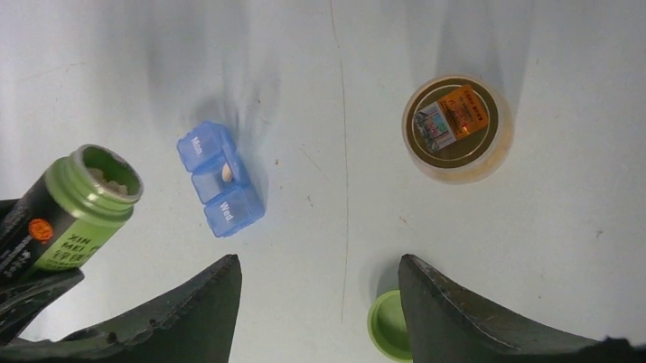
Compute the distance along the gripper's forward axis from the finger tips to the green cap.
0.026 metres.

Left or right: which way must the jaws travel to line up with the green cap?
Right.

